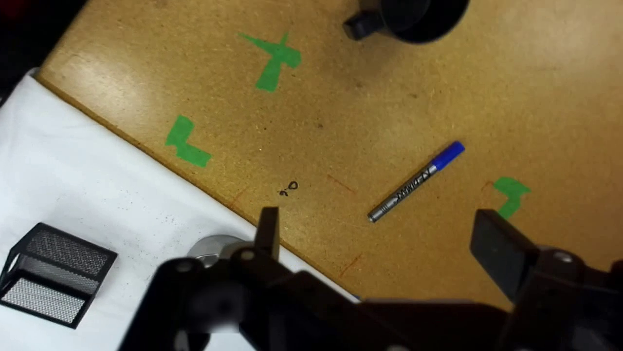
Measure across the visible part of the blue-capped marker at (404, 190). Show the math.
Real span ≈ 16.1 cm
Edge pixels: (370, 220), (461, 144)
Span in pixels = √((461 - 370)² + (220 - 144)²) = 119 px
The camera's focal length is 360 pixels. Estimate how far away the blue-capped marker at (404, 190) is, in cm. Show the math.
Distance = focal length × real span / span in pixels = 360 × 16.1 / 119 = 48.7 cm
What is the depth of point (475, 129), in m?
0.480
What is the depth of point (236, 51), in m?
0.417
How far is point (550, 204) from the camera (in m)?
0.540
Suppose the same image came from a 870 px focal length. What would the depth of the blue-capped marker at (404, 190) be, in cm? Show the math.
Distance = focal length × real span / span in pixels = 870 × 16.1 / 119 = 117.7 cm
